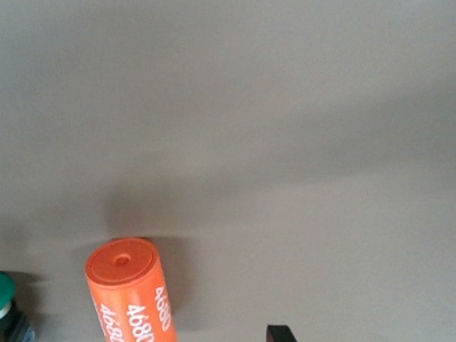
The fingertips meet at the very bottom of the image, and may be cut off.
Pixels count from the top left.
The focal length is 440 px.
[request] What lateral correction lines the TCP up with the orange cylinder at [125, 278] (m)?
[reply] left: 0.014 meters
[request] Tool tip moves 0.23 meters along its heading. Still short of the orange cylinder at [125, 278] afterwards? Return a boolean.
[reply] false
